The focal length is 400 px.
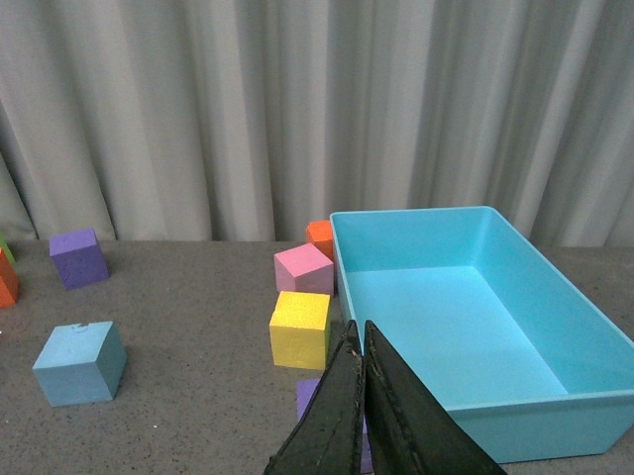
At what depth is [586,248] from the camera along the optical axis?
26.40 inches

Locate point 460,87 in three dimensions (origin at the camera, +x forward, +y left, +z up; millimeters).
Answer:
(607, -221, 240)

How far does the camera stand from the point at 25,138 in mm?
580

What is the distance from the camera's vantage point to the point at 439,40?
0.555 metres

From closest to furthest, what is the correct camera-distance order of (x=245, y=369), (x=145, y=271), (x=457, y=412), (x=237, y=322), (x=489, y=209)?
(x=457, y=412) → (x=245, y=369) → (x=237, y=322) → (x=489, y=209) → (x=145, y=271)

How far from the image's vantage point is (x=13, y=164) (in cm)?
63.9

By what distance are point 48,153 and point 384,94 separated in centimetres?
52.5

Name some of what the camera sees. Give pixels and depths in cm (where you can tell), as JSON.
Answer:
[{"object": "purple cube", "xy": [308, 397]}, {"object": "turquoise bin", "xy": [555, 410], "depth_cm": 29.9}]

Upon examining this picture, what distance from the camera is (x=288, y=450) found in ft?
0.198

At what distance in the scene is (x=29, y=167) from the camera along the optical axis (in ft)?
1.982

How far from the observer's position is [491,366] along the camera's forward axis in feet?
1.468

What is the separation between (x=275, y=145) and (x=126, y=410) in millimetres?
434

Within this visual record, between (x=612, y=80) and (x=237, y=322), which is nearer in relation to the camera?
(x=237, y=322)

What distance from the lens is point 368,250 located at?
599 millimetres

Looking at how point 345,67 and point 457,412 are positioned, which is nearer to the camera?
point 457,412

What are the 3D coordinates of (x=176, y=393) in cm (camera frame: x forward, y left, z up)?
(41.8, 15.0, -16.1)

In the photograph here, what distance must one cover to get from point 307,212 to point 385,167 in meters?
0.158

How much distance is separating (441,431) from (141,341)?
49.2 cm
